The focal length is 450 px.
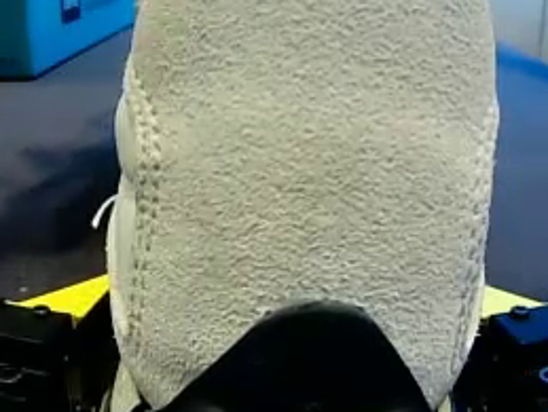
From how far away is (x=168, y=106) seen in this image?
3.09 inches

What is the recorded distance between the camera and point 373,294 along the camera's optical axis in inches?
3.07

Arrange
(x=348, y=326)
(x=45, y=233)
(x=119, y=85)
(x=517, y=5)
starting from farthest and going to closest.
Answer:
(x=517, y=5) > (x=119, y=85) > (x=45, y=233) > (x=348, y=326)

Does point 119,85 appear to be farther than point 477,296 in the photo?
Yes

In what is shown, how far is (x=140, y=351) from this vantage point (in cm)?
8.4

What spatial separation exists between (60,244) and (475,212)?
0.531ft

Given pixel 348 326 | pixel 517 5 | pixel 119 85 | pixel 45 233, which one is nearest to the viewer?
pixel 348 326

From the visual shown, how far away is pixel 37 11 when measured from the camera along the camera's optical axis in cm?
37.1

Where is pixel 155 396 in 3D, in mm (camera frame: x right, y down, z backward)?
(-23, 39, -83)

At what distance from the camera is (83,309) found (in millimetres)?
100

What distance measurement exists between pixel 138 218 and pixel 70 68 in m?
0.423

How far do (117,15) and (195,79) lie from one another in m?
0.634

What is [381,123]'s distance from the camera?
0.076 meters

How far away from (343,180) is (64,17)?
479mm

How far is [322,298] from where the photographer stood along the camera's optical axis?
0.077 metres

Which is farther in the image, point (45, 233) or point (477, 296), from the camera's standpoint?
point (45, 233)

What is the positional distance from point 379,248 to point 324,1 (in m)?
0.045

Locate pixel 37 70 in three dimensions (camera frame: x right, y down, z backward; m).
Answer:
(-0.242, -0.126, -0.393)

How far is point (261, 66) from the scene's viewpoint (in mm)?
75

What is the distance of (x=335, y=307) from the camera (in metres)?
0.075

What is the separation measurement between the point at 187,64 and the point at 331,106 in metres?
0.027

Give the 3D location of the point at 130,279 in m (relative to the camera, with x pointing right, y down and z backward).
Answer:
(-0.028, 0.015, -0.084)

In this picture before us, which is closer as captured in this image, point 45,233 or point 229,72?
point 229,72
